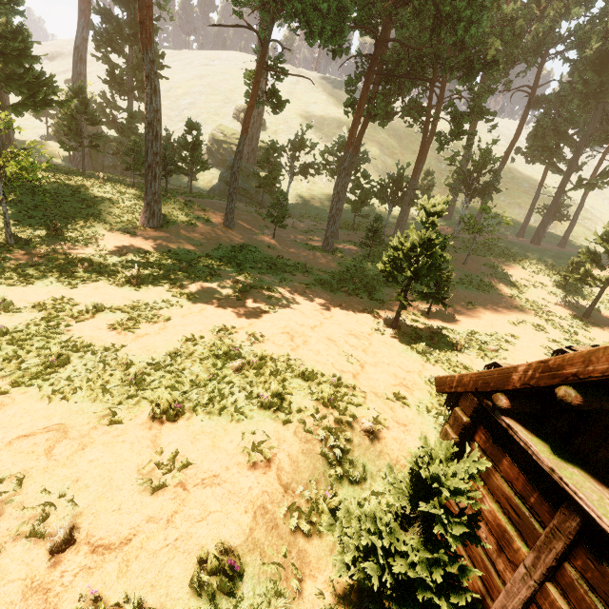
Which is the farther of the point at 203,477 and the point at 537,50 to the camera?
the point at 537,50

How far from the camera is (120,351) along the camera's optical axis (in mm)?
8297

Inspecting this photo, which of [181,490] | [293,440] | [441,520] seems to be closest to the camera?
[441,520]

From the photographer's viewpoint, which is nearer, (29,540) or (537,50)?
(29,540)

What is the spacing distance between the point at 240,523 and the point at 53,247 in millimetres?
15250

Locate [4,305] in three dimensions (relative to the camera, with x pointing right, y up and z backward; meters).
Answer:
(-9.30, -0.04, -9.44)

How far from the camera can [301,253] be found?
2331 centimetres

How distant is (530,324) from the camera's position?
18438 millimetres

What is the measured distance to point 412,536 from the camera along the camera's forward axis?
3.76m

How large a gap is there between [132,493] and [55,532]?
990 millimetres

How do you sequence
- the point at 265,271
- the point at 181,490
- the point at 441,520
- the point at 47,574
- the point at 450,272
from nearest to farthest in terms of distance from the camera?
the point at 441,520 → the point at 47,574 → the point at 181,490 → the point at 450,272 → the point at 265,271

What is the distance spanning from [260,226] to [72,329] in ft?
61.0

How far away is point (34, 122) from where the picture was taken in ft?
152

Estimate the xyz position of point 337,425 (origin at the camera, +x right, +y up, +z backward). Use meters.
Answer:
(0.78, -2.90, -7.27)

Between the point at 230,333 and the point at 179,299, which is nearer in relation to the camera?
the point at 230,333

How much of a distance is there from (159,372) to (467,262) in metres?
28.8

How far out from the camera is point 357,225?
35844 millimetres

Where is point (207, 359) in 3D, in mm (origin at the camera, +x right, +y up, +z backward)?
(-2689, -1523, -8477)

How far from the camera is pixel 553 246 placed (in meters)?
36.3

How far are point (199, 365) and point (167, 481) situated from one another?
3300mm

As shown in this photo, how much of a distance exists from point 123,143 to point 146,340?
28.6 m

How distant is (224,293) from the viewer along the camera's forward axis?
45.0ft

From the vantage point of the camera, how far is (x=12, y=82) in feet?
55.5
